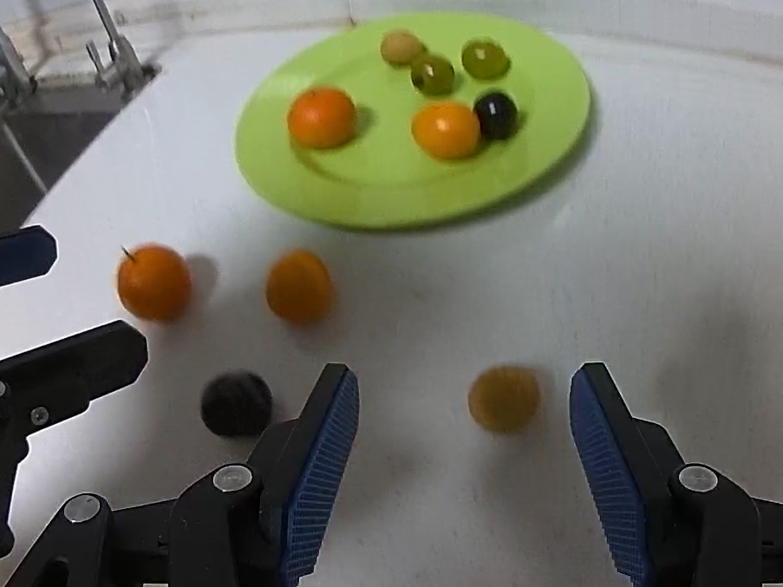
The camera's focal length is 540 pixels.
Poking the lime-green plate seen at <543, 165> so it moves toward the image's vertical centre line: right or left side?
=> Right.
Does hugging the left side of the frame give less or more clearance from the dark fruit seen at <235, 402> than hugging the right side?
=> Less.
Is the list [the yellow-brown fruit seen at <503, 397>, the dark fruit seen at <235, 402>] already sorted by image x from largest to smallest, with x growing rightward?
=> Yes.
